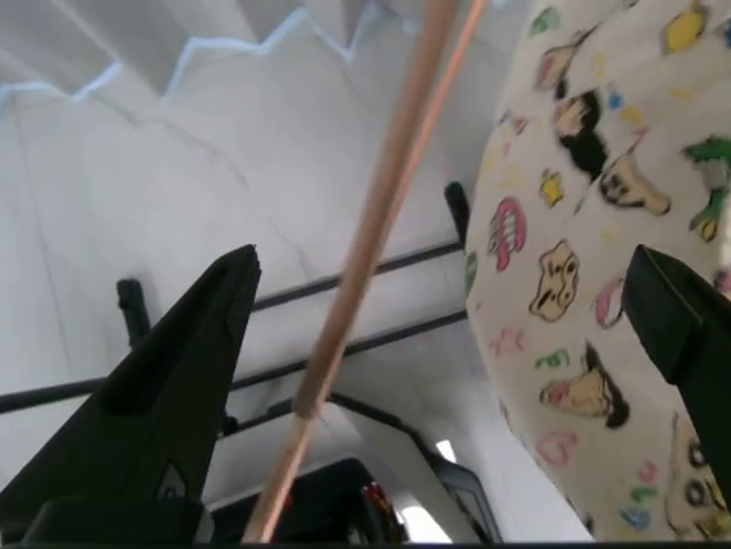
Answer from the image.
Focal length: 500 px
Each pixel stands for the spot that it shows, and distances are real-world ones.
<question>Between pixel (x=6, y=202) and pixel (x=81, y=180), how far is it? Tell me briefly.</question>
<answer>About 17 centimetres.</answer>
<question>Using depth, how far is pixel (x=366, y=113) from pixel (x=373, y=122)? Tell me briefly.</question>
<answer>They're about 3 centimetres apart.</answer>
<question>Please give distance of pixel (x=509, y=475) from pixel (x=46, y=125). Tell me briefly.</question>
<answer>Best guess: 126 centimetres.</answer>
<question>Say the depth of pixel (x=81, y=180). Tell me briefly.</question>
<answer>I'd estimate 112 centimetres.</answer>
<question>Guess how far pixel (x=509, y=475) is from the lens. Tell me briefly.</question>
<answer>Depth: 102 centimetres.</answer>
